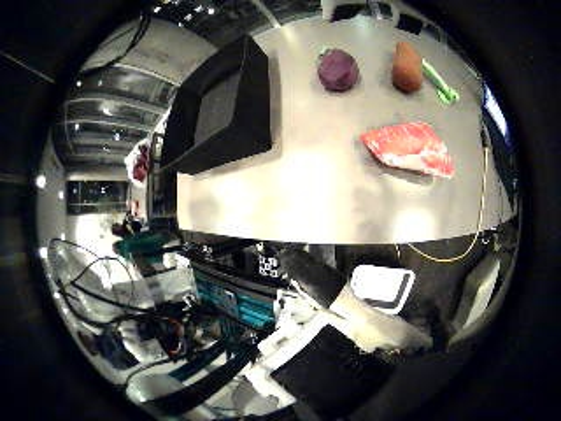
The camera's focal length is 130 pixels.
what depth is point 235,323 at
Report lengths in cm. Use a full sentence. The z-distance from the camera to point 235,323 is 30.4 cm.
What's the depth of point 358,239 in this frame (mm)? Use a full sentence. The z-distance from the camera to point 358,239 is 228 mm.
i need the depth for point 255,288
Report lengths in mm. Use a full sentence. The distance from the camera to point 255,288 is 271 mm.
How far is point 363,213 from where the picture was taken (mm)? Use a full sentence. The camera is separated from point 363,213 by 223 mm.
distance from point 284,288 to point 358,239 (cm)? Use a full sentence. Taking depth into account, point 284,288 and point 358,239 are 17.5 cm apart.
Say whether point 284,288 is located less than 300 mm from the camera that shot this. Yes.
